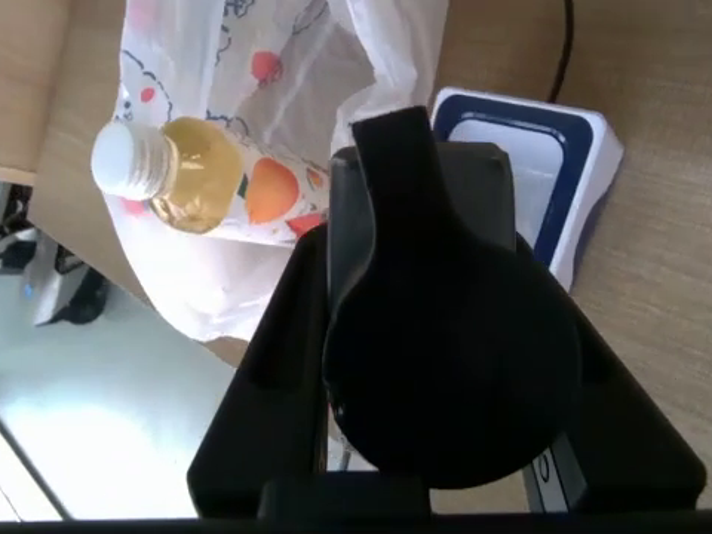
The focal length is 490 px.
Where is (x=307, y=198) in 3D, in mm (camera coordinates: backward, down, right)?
(-303, -43, -30)

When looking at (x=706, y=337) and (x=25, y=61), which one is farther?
(x=25, y=61)

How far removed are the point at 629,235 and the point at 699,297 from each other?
0.153 ft

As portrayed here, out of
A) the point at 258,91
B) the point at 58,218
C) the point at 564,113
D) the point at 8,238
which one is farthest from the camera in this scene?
the point at 8,238

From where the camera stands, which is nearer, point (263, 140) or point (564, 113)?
point (564, 113)

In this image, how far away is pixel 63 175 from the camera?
603mm

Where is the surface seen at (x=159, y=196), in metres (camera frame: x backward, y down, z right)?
(-0.241, -0.035, -0.097)

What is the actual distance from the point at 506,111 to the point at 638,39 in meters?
0.103

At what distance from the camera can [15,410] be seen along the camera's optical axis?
7.219 feet

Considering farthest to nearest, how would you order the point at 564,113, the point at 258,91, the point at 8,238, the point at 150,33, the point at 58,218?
1. the point at 8,238
2. the point at 58,218
3. the point at 258,91
4. the point at 150,33
5. the point at 564,113

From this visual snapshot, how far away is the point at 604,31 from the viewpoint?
0.282m

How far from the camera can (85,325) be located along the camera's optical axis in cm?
196.5

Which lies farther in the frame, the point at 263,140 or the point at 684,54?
the point at 263,140

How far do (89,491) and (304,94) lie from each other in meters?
1.998

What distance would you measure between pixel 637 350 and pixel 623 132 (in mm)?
123

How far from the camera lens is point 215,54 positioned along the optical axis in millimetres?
332

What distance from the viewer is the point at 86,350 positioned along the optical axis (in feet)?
6.363

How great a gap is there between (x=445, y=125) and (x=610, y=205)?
0.346 feet

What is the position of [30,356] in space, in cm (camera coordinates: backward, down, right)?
(-217.6, 39.9, -144.6)

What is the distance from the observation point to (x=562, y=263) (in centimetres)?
23.2

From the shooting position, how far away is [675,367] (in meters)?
0.250

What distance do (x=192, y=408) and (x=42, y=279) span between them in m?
0.692

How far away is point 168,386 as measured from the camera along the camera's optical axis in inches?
65.58
